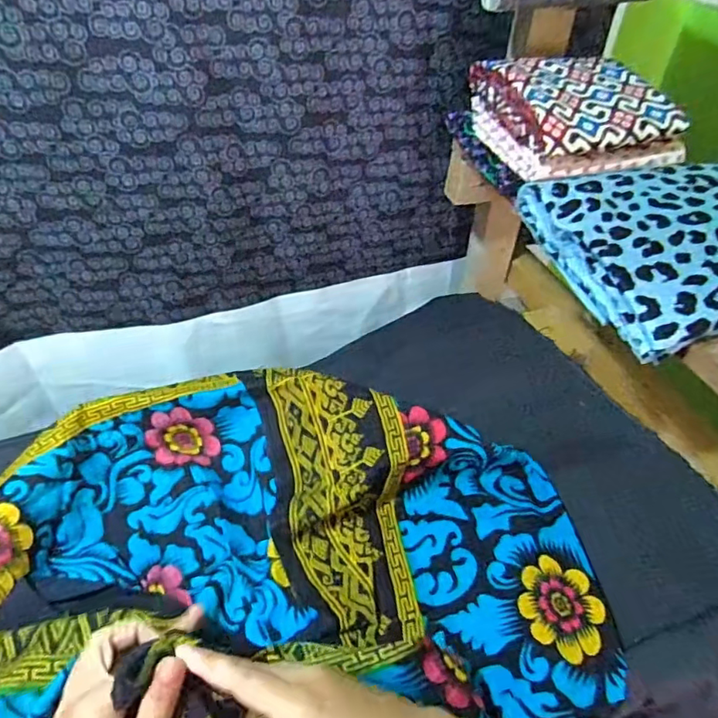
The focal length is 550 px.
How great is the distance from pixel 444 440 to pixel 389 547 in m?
0.118

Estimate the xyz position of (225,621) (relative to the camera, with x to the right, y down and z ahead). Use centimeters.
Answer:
(-11.8, 23.2, 48.1)

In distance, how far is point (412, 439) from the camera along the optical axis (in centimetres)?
54.8

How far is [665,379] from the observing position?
0.662 metres

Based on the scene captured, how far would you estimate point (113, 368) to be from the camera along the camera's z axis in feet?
2.758

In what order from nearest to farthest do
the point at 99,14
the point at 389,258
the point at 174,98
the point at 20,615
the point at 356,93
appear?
the point at 20,615
the point at 99,14
the point at 174,98
the point at 356,93
the point at 389,258

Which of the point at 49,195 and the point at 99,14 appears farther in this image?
the point at 49,195

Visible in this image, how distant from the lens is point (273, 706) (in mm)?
285

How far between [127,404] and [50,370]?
0.315m

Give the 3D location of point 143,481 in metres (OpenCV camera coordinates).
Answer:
(-0.228, 0.131, 0.579)

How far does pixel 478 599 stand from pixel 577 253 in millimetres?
321

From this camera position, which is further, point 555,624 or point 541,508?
point 541,508

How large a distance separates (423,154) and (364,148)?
0.299ft

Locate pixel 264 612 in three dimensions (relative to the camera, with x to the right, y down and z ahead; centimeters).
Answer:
(-8.3, 22.2, 48.0)

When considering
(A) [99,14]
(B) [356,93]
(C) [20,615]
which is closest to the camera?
(C) [20,615]

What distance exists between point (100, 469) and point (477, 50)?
2.180 ft

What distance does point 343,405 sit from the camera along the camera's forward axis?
58.2 cm

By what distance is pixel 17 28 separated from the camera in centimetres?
52.0

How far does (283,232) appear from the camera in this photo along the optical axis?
0.770 meters

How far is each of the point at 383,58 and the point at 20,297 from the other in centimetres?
54.7

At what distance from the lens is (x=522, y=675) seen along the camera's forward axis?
44.7 centimetres

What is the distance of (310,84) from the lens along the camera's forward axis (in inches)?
25.68

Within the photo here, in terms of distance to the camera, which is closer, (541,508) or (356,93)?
(541,508)
